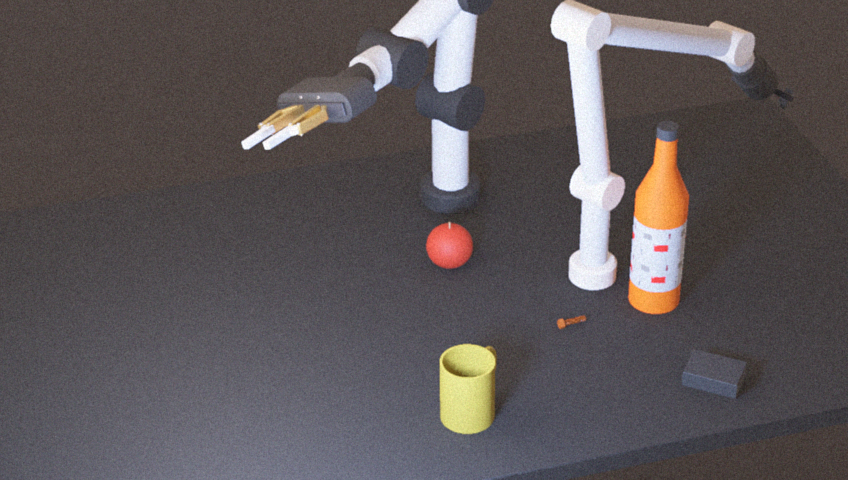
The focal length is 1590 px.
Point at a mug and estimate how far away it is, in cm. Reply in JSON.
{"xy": [467, 388], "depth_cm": 211.3}
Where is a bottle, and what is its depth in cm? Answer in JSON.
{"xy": [659, 229], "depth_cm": 229.1}
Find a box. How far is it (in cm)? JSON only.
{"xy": [714, 373], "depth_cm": 221.9}
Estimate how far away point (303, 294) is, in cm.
242.8
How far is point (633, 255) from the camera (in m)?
2.35
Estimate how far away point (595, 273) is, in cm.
240.7
